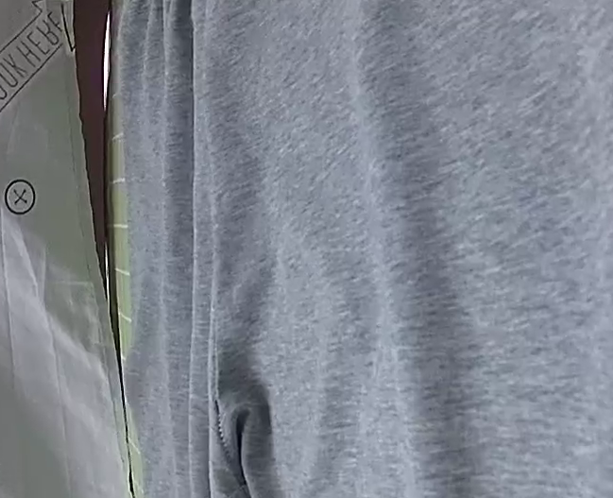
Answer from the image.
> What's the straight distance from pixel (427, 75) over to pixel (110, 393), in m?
around 0.514 metres
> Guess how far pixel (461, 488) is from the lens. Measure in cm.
around 16.8 centimetres
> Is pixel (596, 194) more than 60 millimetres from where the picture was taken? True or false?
true
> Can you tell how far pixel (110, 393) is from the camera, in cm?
around 62.6 centimetres
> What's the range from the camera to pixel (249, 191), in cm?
around 29.9 centimetres
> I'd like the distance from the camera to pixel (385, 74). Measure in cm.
around 20.3 centimetres
